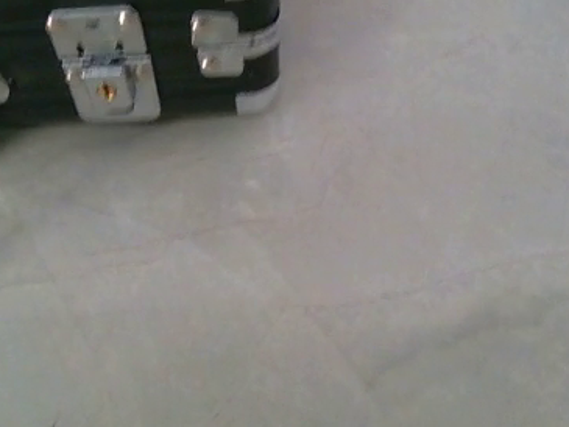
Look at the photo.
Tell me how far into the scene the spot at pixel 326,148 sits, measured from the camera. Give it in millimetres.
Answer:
213
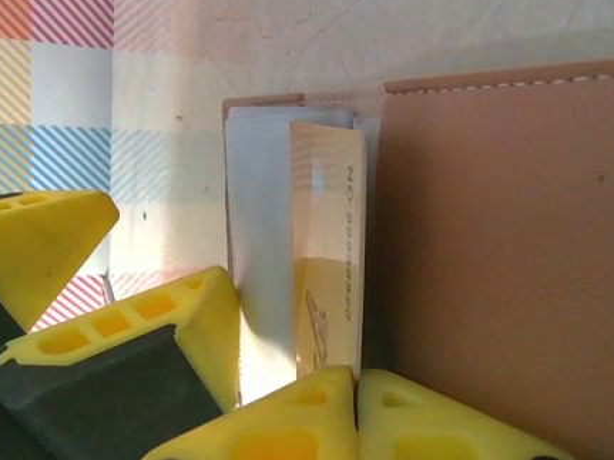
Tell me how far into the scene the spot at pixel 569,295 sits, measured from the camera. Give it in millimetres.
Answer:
70
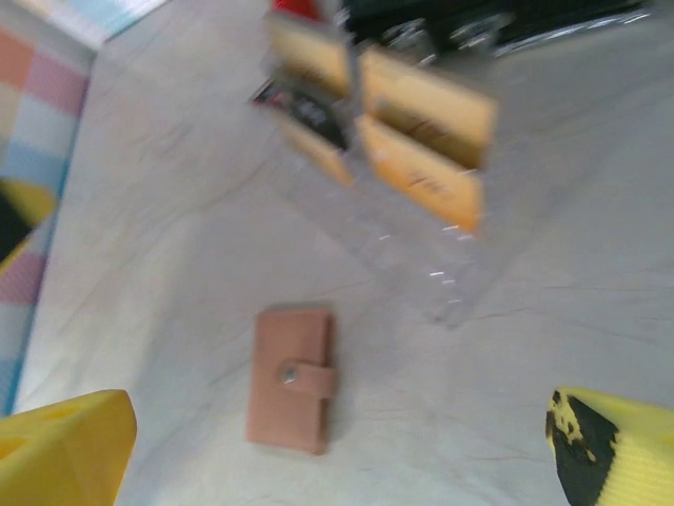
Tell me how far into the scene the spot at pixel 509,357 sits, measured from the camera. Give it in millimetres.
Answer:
254
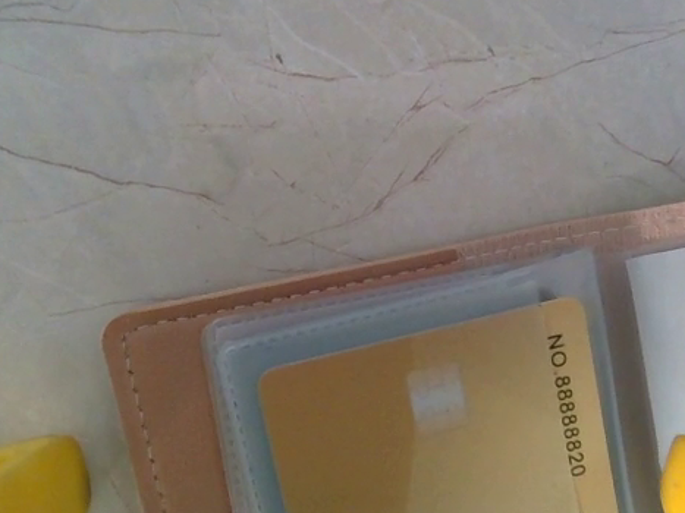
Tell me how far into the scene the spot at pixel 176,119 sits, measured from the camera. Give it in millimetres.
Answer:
96
